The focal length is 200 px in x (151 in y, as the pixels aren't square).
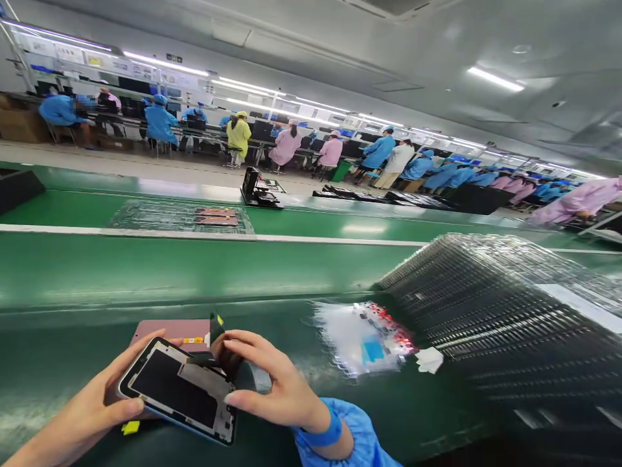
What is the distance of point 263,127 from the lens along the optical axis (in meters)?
3.996

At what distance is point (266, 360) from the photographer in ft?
0.742

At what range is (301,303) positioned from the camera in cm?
51.9

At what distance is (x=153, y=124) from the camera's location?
263.8 centimetres

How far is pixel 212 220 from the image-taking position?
28.81 inches

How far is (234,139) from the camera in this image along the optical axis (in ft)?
11.064

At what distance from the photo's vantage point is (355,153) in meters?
5.491

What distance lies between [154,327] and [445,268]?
26.17 inches

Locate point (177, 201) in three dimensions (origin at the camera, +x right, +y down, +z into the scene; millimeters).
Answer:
(-572, -186, 776)

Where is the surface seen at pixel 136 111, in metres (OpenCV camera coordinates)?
(-2.930, -2.794, 2.881)

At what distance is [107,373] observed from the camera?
0.169 meters

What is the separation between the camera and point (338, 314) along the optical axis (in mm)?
524

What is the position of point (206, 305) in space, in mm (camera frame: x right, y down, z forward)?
(-230, 215, 413)
